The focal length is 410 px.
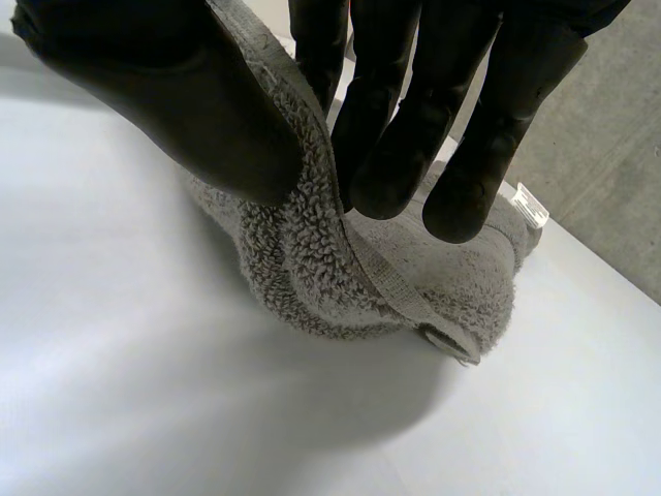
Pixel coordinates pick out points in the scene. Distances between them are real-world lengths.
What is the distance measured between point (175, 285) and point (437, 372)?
154 mm

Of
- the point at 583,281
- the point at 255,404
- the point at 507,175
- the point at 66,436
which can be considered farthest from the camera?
the point at 507,175

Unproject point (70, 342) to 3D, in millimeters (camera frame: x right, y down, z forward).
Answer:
(-102, 39, 160)

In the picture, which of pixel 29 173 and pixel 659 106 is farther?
pixel 659 106

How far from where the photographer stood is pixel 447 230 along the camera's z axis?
0.114 m

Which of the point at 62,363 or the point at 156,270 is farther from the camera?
the point at 156,270

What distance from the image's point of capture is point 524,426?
0.235 m

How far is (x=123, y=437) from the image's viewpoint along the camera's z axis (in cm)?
14.3

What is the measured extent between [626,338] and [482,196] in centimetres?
39.3

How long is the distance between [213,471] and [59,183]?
0.171 metres

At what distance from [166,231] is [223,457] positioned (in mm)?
121

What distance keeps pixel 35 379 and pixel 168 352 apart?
47 mm

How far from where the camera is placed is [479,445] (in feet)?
0.692

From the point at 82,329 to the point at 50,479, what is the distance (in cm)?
5.7

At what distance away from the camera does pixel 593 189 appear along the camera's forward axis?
58.2 centimetres

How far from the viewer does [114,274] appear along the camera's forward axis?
0.191 meters

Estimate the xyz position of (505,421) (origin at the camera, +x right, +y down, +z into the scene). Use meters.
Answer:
(0.103, 0.101, 0.232)

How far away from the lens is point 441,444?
0.200 metres

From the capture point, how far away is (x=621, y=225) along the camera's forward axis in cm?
56.1

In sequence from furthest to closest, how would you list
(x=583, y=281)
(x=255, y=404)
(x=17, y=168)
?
(x=583, y=281)
(x=17, y=168)
(x=255, y=404)

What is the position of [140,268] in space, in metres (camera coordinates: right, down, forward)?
(-0.091, 0.012, 0.199)

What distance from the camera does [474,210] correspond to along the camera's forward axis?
0.112 meters

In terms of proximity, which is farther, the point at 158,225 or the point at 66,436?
the point at 158,225
